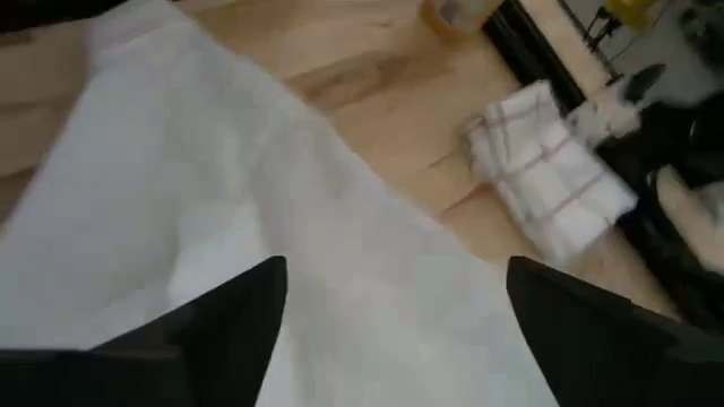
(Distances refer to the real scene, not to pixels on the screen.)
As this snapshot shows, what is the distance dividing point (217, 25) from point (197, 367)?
1.130ft

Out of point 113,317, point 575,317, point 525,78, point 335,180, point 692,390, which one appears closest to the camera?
point 692,390

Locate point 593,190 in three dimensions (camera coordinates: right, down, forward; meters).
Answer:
(0.251, -0.019, 0.400)

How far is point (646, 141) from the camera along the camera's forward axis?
1.314 ft

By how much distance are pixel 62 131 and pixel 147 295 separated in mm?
132

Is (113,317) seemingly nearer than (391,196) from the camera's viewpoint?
Yes

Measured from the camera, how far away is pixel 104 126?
267mm

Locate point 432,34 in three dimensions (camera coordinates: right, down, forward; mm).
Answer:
(79, -204, 428)

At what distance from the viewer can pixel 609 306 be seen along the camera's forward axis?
7.2 centimetres

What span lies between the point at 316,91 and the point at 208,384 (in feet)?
1.036

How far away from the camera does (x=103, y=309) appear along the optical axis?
0.773 feet

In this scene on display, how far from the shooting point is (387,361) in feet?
0.972

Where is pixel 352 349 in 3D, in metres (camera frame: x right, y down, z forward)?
(-0.010, 0.112, 0.288)

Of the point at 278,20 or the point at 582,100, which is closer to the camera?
the point at 278,20

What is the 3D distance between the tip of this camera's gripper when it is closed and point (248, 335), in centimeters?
4.7

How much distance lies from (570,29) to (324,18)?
389 mm

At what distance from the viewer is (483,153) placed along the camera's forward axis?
1.263ft

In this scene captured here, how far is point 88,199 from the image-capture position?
0.250 meters

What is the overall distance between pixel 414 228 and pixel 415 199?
30 millimetres

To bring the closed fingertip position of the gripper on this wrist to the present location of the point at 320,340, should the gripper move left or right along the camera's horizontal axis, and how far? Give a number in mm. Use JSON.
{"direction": "left", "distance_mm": 44}

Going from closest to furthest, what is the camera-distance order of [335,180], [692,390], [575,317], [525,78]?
[692,390], [575,317], [335,180], [525,78]

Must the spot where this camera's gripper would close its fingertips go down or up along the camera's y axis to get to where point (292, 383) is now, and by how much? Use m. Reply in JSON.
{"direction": "down", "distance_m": 0.109}

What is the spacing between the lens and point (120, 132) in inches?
10.64

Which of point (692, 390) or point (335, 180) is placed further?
point (335, 180)

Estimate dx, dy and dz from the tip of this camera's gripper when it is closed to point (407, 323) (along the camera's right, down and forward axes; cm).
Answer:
(2.6, 8.0, 20.3)

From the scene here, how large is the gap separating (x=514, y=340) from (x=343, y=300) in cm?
17.5

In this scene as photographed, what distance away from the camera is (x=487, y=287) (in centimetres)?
35.4
